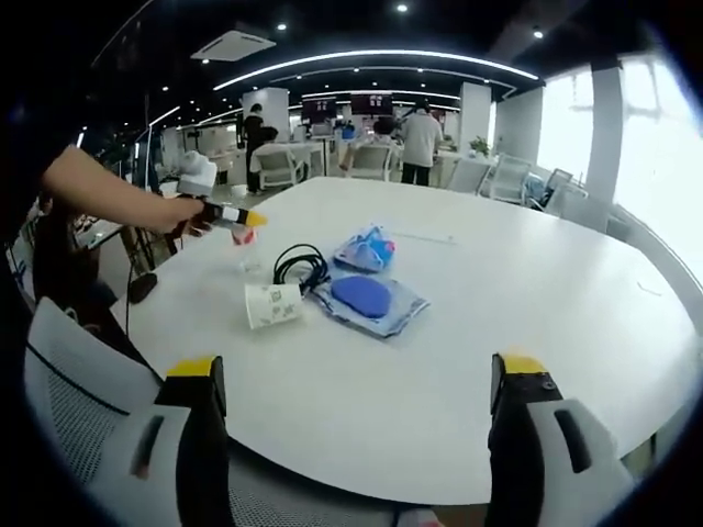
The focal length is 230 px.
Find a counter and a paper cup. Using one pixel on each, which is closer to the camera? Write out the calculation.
Counter: at (527, 298), depth ≈ 38.3 cm
Paper cup: at (271, 305), depth ≈ 31.3 cm
Depths: 31.3 < 38.3
Closer to the camera: paper cup
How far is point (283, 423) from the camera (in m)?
0.206
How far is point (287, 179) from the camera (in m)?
2.858
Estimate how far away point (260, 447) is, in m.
0.174
